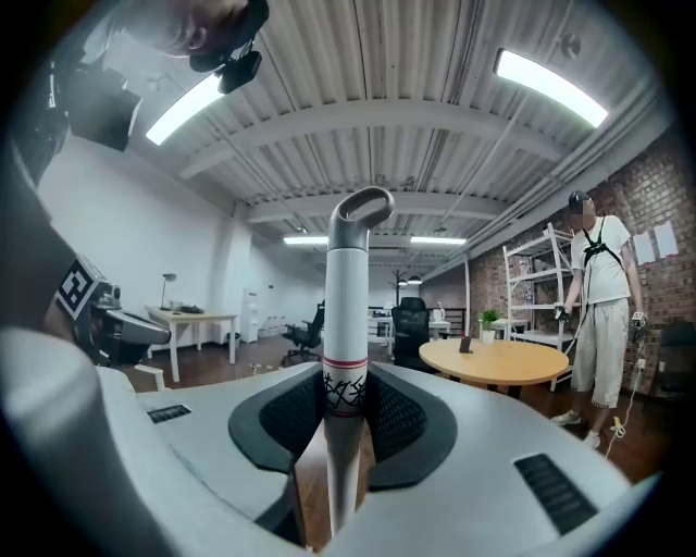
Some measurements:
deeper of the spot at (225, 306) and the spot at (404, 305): spot at (225, 306)
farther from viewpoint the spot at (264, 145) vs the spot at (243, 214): spot at (243, 214)
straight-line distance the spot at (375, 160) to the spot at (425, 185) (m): 1.25
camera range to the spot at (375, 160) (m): 2.54
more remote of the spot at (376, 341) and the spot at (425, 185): spot at (376, 341)
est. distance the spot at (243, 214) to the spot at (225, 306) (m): 2.47
